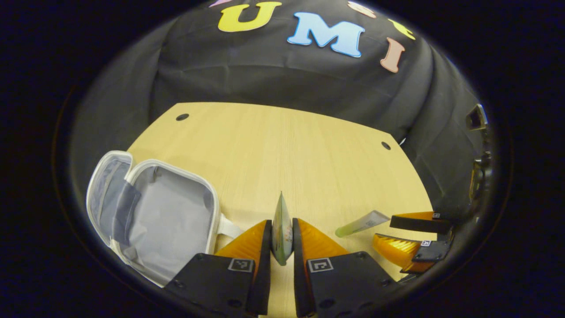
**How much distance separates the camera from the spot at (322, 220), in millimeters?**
282 mm

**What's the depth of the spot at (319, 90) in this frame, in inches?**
27.1 in

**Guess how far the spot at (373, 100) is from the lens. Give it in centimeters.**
68.2 cm

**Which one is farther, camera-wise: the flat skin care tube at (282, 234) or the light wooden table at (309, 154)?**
The light wooden table

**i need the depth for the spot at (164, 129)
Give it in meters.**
0.409 m

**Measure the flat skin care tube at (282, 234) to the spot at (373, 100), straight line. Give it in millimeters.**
971 mm

